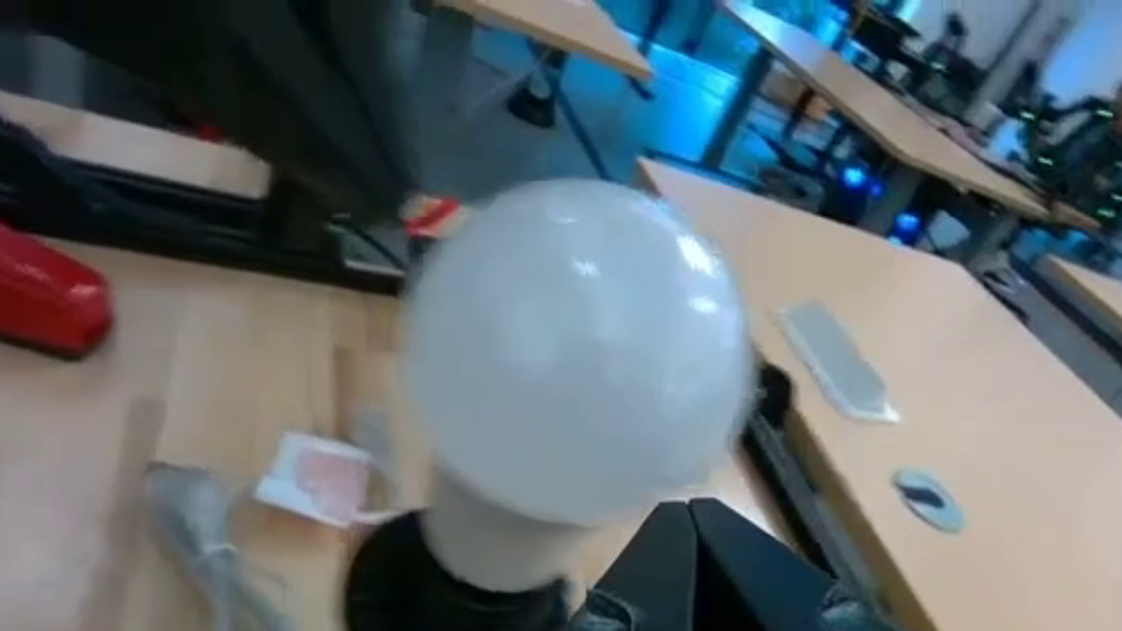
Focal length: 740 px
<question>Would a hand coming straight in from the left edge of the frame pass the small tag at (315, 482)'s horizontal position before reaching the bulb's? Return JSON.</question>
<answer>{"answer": "yes"}</answer>
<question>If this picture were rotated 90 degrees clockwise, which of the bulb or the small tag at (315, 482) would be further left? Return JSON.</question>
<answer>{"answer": "the small tag"}</answer>
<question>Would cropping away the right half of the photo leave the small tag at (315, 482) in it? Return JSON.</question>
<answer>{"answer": "yes"}</answer>
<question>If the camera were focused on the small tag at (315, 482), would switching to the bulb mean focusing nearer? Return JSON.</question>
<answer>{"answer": "yes"}</answer>
